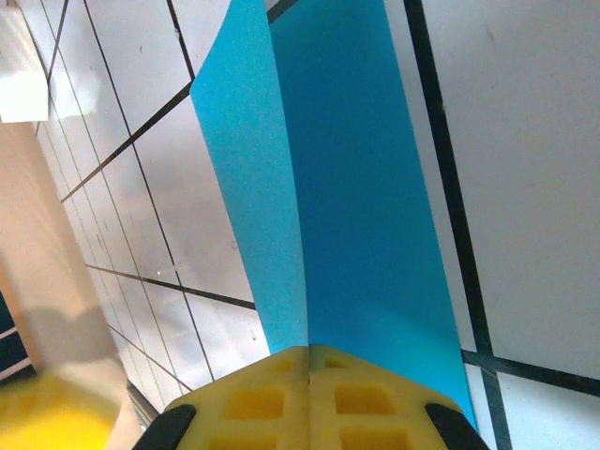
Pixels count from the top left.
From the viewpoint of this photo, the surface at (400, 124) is 8.3 centimeters away.
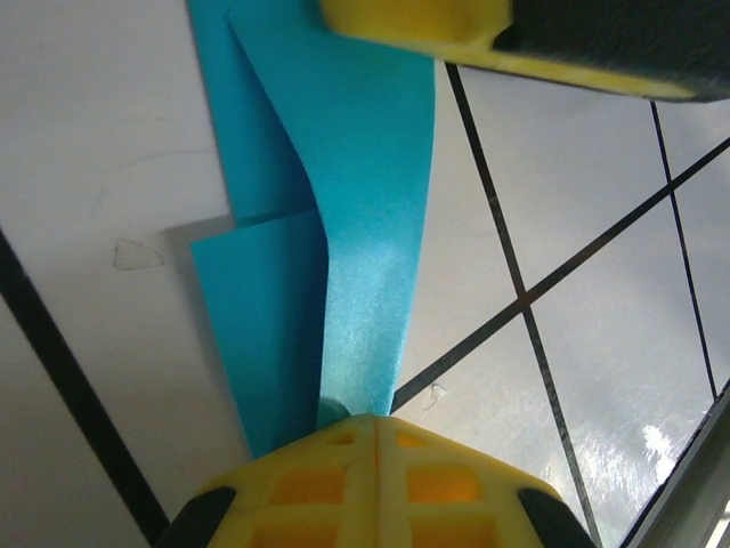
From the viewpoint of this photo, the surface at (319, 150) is 8.6 centimeters away.
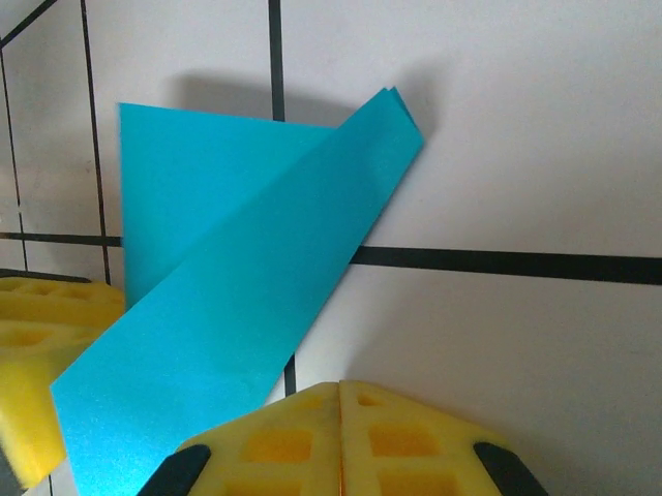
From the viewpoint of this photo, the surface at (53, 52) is 17.3 centimeters away.
